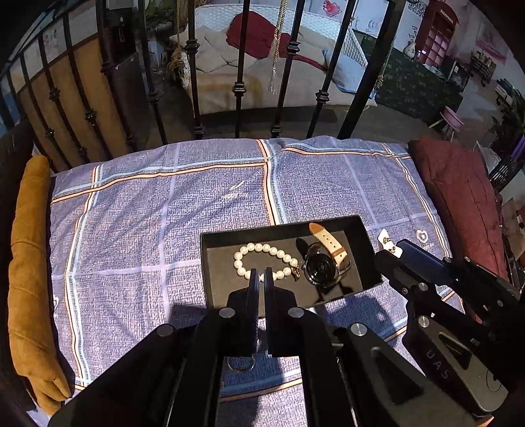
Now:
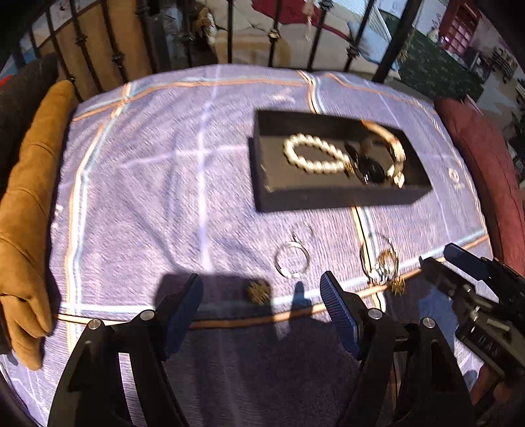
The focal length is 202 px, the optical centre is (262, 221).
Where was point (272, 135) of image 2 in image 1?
[223, 246]
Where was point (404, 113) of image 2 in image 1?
[370, 173]
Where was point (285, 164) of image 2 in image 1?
[234, 277]
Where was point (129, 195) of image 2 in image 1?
[112, 304]
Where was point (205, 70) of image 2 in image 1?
[165, 152]
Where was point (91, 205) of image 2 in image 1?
[82, 306]
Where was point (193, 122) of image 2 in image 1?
[153, 231]
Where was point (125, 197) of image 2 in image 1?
[109, 305]
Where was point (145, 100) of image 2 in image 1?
[111, 192]
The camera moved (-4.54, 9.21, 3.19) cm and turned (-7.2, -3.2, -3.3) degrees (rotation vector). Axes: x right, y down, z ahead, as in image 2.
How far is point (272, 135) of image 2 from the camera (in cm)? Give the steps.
Match in image 1: (223, 246)
Lens distortion: too large to triangulate
Estimated depth ≈ 21.1 cm
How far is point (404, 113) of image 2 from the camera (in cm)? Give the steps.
Match in image 1: (370, 173)
Lens distortion: too large to triangulate
Estimated depth ≈ 27.5 cm
